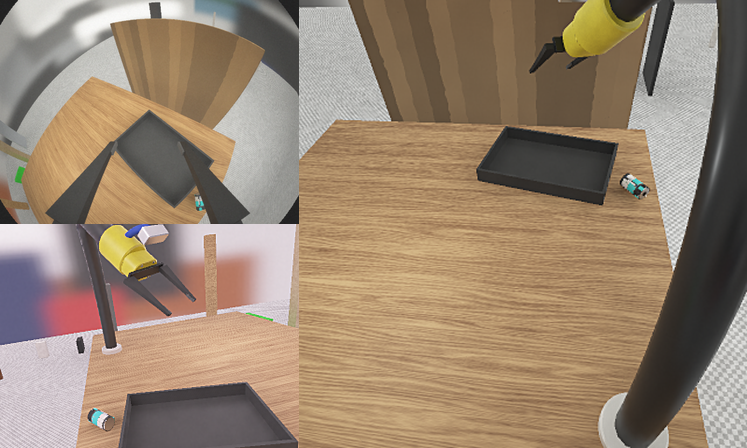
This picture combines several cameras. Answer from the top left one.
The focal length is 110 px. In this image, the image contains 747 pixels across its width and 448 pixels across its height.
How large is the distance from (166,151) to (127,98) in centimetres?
30.6

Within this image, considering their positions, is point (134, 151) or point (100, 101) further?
point (100, 101)

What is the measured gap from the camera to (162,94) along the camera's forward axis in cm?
94.8

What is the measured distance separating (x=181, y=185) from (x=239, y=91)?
1.902 feet

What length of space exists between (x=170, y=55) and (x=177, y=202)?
2.322 ft

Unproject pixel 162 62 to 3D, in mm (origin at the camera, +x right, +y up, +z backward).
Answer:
(90, 331, -658)

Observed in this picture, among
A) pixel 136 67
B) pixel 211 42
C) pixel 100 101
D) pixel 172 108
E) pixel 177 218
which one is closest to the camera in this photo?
pixel 177 218

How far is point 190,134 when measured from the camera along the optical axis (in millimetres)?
382

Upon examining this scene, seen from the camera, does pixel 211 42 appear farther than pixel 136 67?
No

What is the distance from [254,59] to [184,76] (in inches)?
17.87

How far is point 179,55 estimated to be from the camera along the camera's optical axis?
54.6cm

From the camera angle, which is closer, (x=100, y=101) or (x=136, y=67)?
(x=100, y=101)

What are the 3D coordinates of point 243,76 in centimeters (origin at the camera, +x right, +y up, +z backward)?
(49.1, 18.4, -38.3)

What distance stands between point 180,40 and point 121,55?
1.808ft

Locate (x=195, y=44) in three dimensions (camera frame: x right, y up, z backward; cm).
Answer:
(23.6, 34.6, -43.1)

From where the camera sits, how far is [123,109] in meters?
0.479

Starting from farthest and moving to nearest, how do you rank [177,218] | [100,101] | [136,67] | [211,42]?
[136,67] → [100,101] → [211,42] → [177,218]

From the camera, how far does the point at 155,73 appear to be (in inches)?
30.66

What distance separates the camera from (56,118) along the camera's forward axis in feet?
1.676

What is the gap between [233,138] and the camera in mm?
1093

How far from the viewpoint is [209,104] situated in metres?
0.701

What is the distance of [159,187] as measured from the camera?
0.289 metres

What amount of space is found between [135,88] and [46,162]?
103.9 centimetres
